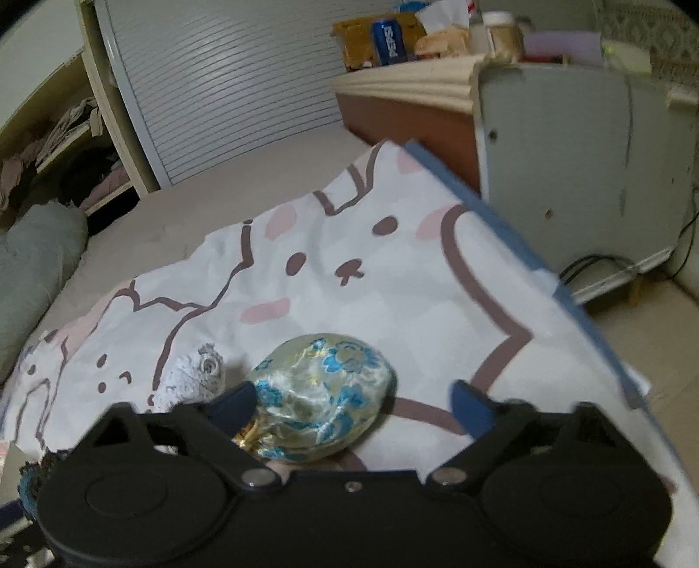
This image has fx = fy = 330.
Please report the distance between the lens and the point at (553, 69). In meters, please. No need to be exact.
~0.16 meters
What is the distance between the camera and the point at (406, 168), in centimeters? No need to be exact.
~29 centimeters
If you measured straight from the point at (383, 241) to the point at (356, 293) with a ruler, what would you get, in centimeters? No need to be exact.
~5 centimeters
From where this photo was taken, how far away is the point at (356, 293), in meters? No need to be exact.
~0.23 meters
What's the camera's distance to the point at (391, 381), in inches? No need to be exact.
~7 inches
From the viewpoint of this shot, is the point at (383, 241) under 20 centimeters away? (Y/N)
N
